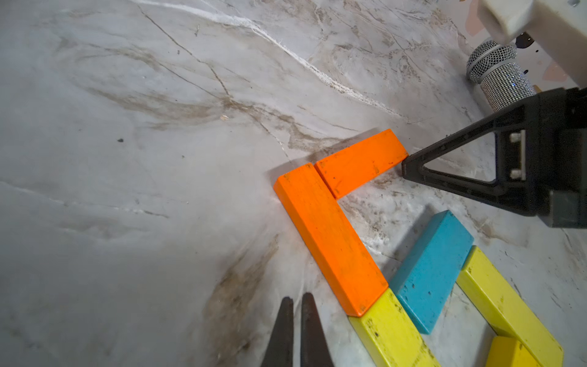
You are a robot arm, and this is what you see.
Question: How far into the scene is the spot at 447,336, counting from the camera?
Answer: around 142 millimetres

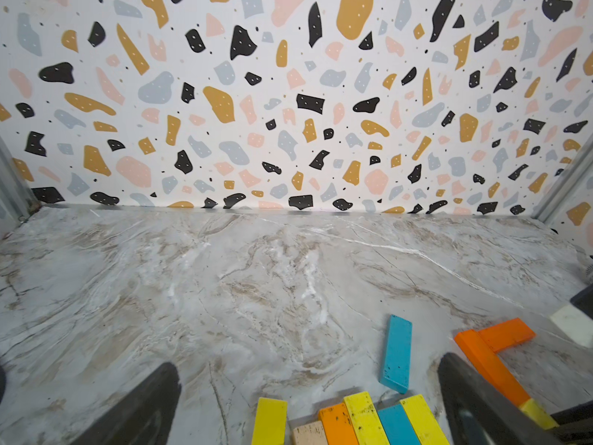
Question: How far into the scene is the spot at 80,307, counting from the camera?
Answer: around 321 millimetres

